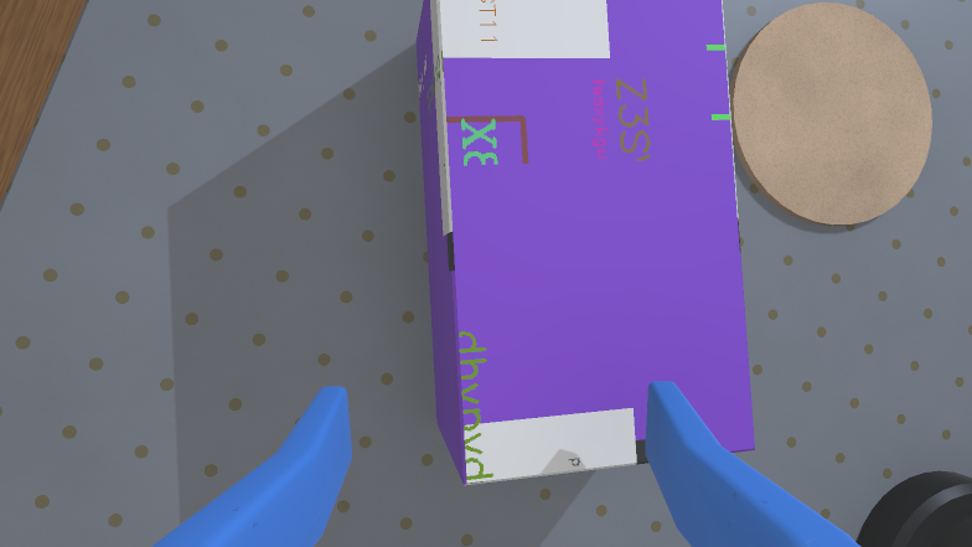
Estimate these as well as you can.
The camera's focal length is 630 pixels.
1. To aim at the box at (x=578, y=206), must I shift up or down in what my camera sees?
up
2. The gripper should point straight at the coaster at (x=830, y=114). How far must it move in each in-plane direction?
right: 14.8 cm; up: 7.3 cm
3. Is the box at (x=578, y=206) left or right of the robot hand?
right
